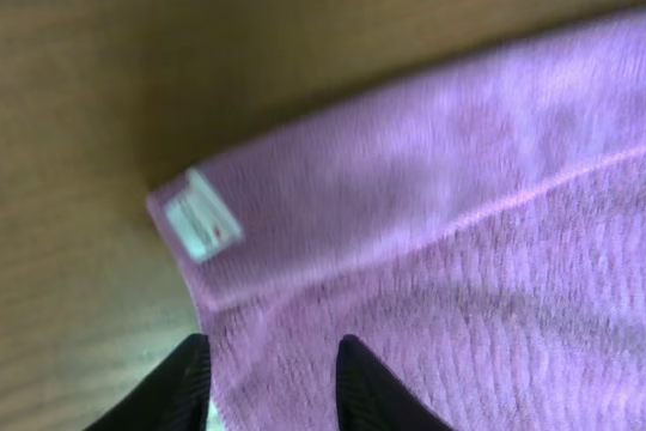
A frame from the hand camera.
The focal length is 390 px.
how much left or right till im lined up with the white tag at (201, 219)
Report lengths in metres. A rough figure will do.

0.03 metres left

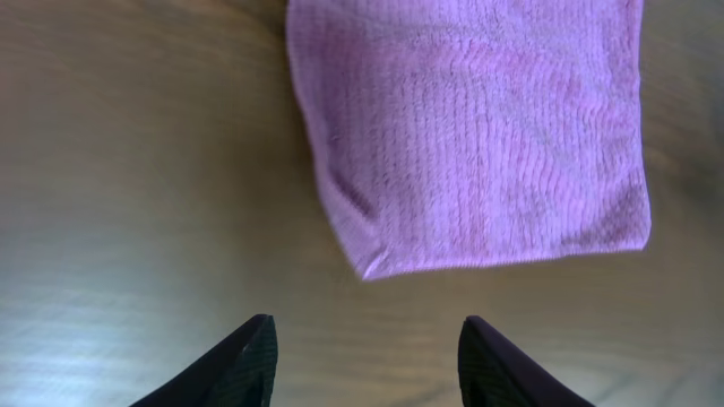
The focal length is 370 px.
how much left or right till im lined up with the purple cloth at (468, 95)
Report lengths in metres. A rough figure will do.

0.07 metres right

